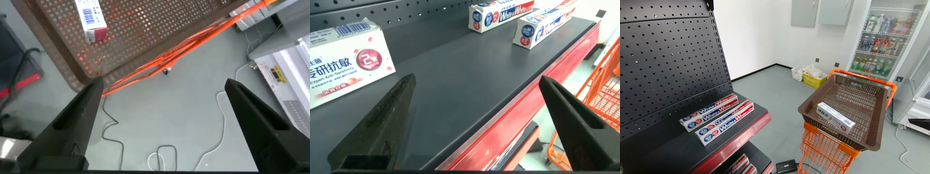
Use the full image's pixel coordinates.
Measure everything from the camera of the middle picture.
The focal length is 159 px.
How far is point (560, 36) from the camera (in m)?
0.314
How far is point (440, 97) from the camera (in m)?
0.197
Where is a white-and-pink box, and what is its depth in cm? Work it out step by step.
Pixel: (343, 57)
Endpoints: (332, 27), (353, 90)
Apparent size = √((353 - 332)² + (90 - 27)²) = 66 px
Actual size ≈ 8.1 cm
Distance = focal length × actual size / apparent size = 159 × 8.1 / 66 = 19.5 cm
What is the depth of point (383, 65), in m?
0.217
